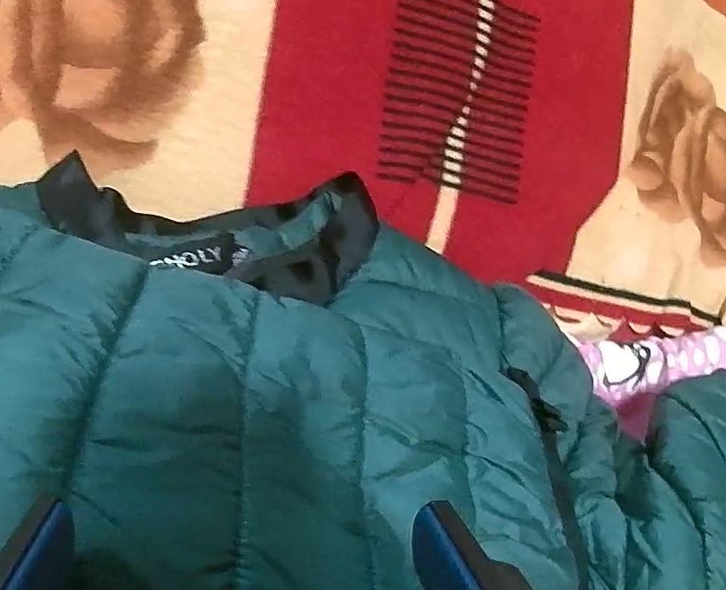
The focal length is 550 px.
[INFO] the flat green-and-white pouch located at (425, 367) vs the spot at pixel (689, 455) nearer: not found
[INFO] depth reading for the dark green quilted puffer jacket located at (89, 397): 5.6 inches
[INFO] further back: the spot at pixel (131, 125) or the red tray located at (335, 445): no red tray in this image
